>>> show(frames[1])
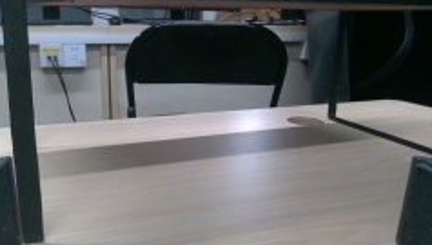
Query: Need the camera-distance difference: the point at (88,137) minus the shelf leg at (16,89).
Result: The gap is 288mm.
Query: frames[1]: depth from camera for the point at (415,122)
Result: 639mm from the camera.
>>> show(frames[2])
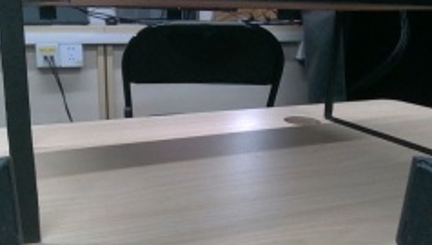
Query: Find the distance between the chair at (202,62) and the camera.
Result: The camera is 1048mm from the chair at (202,62).
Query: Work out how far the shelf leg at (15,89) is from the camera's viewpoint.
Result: Depth: 230mm.
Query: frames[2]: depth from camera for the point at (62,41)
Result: 1432mm.
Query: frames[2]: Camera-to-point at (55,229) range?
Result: It's roughly 279mm from the lens.
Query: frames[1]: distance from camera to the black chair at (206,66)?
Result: About 1054mm.
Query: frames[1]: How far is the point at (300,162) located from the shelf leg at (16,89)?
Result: 318mm
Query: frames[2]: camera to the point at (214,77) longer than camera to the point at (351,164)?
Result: yes
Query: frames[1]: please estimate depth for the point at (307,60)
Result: 1781mm.
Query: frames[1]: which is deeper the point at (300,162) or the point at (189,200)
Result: That's the point at (300,162).
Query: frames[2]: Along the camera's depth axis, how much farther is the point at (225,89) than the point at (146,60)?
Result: by 614mm
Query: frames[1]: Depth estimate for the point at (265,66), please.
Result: 1066mm, roughly.
